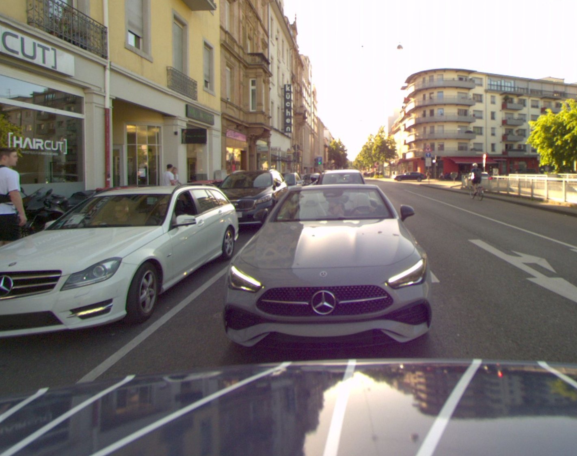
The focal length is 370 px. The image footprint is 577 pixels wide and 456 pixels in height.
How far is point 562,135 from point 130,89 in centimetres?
3221

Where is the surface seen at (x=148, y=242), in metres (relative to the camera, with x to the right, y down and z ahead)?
(-1.60, 0.14, 4.83)

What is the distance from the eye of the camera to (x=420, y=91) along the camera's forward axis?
2288 inches

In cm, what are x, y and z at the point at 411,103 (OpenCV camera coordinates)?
(2141, -2138, 5946)

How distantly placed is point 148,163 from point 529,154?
6534 centimetres

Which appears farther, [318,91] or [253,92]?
[318,91]

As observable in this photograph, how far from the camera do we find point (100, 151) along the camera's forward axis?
1081 cm

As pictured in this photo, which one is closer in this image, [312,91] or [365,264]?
[365,264]

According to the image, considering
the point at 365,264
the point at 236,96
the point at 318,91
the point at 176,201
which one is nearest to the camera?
the point at 365,264

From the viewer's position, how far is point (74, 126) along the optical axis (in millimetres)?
10363

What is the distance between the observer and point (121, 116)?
14161 millimetres

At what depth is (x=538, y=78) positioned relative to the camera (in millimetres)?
57785

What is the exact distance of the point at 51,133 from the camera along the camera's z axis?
40.3 ft

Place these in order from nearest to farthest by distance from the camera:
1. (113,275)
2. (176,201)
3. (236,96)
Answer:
(113,275)
(176,201)
(236,96)

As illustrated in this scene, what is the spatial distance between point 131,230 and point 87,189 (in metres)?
5.38

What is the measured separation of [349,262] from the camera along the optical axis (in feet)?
10.7

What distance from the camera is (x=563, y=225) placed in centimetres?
998

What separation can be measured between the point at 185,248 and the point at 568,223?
1115 cm

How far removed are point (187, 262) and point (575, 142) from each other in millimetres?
32455

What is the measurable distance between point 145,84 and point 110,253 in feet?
31.6

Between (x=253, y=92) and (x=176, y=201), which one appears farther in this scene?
(x=253, y=92)

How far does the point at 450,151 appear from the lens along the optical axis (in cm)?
5496

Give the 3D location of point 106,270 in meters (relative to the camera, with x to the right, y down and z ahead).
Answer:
(-1.74, 0.38, 4.14)
